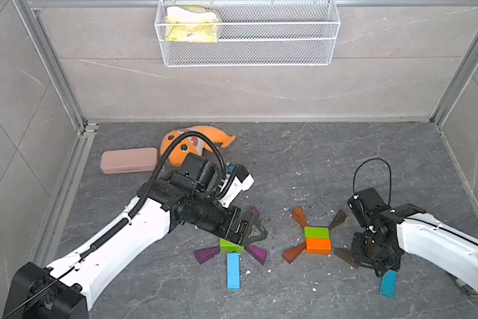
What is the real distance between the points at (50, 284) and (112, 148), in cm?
75.2
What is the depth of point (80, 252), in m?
0.480
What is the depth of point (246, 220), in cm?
71.0
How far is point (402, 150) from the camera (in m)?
1.155
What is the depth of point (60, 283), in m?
0.442
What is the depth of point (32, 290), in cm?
43.2
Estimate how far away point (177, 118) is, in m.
1.261
